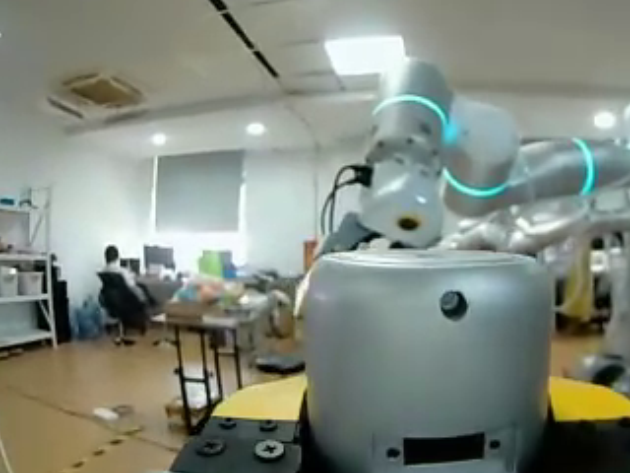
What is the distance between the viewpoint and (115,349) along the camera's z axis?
13.623 feet

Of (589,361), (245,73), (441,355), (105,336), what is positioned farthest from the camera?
(105,336)

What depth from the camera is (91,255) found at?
481.4 centimetres

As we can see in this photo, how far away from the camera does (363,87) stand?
12.520ft

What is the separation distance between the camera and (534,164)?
1.909 feet

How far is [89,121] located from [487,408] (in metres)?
5.459

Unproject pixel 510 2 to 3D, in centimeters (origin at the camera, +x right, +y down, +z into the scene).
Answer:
(119.7, -153.6, 218.9)

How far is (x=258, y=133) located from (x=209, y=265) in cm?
277.5

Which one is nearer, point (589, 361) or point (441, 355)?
point (441, 355)

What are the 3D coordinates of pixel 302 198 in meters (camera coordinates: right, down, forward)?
(-0.153, -0.438, 4.843)

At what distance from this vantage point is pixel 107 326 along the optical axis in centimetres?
484.9

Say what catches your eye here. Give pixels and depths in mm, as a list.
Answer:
- probe (426, 446): 70 mm

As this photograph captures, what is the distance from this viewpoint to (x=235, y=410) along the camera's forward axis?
9.1 centimetres

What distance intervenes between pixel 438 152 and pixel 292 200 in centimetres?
441.4

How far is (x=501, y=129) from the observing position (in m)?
0.515

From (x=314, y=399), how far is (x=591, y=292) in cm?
430.5

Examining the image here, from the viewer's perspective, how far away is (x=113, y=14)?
2.383 m
